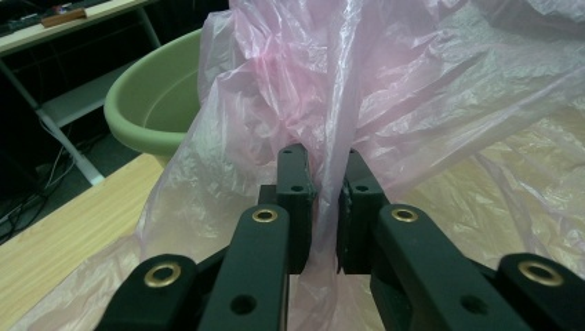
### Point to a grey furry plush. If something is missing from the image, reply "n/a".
n/a

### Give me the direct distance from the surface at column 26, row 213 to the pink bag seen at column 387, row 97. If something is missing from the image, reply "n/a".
2.0 m

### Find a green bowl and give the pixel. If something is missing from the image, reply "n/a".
column 155, row 104

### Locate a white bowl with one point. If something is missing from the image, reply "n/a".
n/a

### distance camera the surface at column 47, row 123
1.6 m

